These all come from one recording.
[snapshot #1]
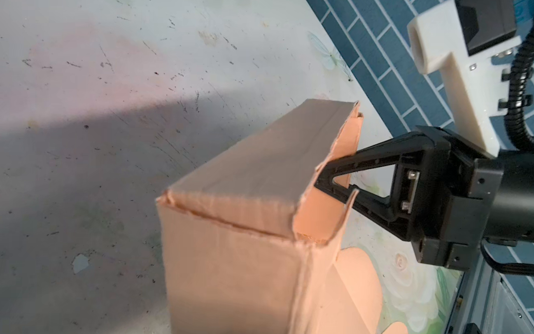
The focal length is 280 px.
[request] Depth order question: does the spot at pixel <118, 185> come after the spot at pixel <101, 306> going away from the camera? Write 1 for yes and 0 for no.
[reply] 1
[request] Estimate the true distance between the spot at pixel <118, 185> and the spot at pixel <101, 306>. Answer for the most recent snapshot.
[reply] 89 millimetres
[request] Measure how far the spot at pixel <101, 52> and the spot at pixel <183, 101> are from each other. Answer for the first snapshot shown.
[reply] 80 millimetres
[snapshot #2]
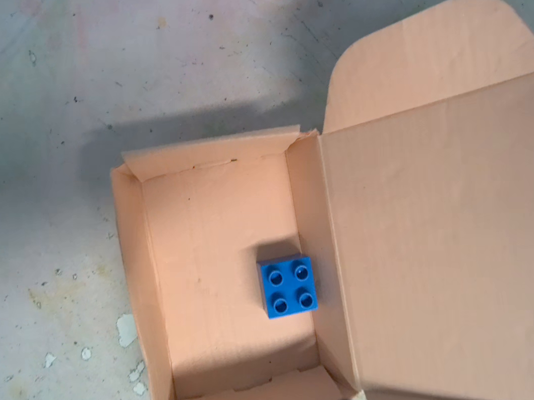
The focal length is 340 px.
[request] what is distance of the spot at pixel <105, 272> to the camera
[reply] 212 millimetres
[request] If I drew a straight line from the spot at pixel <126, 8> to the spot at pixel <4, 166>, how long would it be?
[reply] 125 millimetres
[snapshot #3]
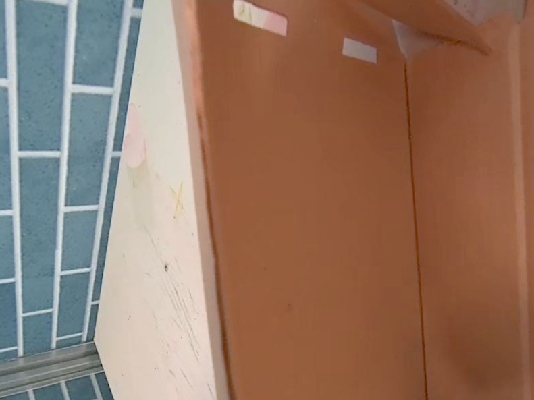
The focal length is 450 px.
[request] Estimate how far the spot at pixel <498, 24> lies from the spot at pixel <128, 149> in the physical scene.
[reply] 340 millimetres
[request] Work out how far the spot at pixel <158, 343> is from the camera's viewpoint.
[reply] 408 millimetres
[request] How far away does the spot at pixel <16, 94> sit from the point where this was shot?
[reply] 380 millimetres
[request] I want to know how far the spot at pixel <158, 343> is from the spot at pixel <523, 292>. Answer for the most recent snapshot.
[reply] 340 millimetres
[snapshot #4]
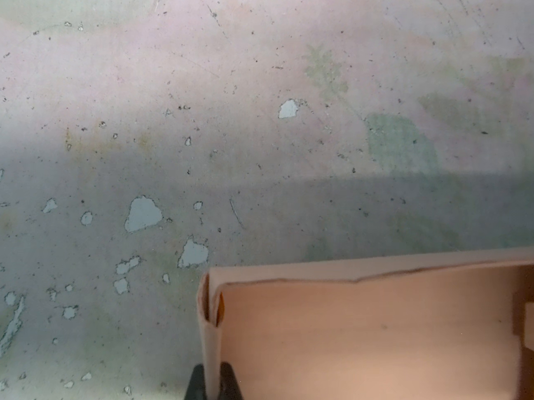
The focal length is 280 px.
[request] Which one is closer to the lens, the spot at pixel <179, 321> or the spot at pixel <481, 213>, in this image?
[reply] the spot at pixel <179, 321>
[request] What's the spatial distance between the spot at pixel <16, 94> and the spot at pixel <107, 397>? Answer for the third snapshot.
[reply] 406 millimetres
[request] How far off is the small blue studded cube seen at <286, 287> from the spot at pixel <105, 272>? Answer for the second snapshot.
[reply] 118 millimetres
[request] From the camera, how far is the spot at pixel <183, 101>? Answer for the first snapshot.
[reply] 316 millimetres
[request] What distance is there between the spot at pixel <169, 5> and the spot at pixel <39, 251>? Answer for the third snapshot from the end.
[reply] 173 millimetres
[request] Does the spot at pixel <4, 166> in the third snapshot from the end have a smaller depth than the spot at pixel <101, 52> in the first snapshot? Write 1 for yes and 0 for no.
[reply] 1
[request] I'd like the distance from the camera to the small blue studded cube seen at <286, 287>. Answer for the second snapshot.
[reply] 210 millimetres
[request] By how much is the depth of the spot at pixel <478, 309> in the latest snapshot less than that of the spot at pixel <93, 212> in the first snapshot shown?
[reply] 73 millimetres
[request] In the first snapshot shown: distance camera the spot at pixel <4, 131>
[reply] 218 millimetres
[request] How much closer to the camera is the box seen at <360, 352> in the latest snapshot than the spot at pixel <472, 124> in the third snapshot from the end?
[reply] 31 millimetres
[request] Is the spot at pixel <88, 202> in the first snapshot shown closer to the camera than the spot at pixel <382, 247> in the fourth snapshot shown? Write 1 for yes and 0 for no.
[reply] 0
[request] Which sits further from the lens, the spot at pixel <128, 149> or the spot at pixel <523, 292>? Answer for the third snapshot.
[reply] the spot at pixel <128, 149>
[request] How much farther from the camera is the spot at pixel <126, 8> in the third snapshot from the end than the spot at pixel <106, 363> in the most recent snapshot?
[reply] 97 millimetres
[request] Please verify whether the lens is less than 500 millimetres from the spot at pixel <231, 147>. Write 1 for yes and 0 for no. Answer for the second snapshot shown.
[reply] 1
